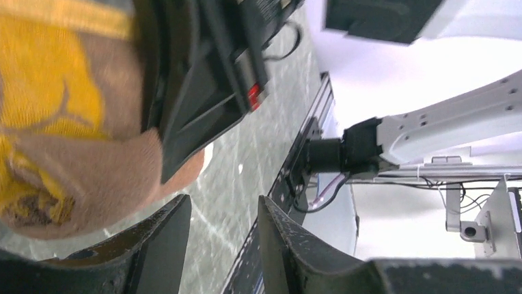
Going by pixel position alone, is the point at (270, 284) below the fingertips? yes
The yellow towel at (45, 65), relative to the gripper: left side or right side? left
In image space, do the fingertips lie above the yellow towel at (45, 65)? no
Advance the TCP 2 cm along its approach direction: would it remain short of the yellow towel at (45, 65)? yes
